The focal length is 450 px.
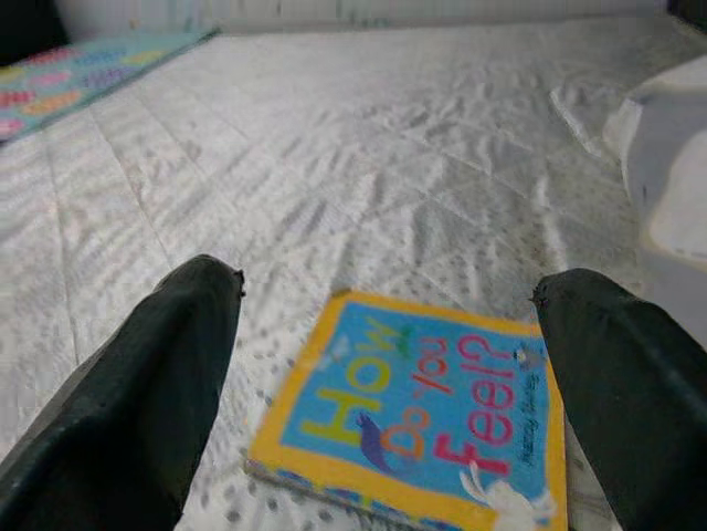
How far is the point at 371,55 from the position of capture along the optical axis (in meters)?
1.032

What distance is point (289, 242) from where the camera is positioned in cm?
46.9

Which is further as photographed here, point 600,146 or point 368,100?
point 368,100

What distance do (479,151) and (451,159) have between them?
47 mm

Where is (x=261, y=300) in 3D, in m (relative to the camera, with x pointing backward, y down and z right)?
(-0.402, 0.033, -0.083)

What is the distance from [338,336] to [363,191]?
0.238 meters

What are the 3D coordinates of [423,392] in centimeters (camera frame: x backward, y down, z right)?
(-30.7, 8.8, 4.7)

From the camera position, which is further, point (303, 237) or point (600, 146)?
point (600, 146)

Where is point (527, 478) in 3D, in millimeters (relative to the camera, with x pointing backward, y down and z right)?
(-258, 124, 100)

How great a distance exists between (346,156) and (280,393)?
0.390 metres

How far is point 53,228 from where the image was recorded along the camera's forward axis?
546 mm

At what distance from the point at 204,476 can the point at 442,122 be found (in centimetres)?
58.5

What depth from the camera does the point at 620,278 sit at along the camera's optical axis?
39.7cm

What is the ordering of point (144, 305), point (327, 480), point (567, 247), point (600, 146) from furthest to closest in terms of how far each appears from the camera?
point (600, 146)
point (567, 247)
point (327, 480)
point (144, 305)

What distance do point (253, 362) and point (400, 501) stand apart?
0.498 ft

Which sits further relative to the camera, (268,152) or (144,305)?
(268,152)

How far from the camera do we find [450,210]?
49.2cm

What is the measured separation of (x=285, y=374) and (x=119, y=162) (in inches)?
20.59

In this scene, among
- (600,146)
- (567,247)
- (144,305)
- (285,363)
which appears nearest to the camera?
(144,305)

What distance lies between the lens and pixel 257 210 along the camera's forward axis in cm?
52.6

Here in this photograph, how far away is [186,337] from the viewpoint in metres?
0.069

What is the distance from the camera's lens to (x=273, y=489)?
269 millimetres

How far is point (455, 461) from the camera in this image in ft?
0.879
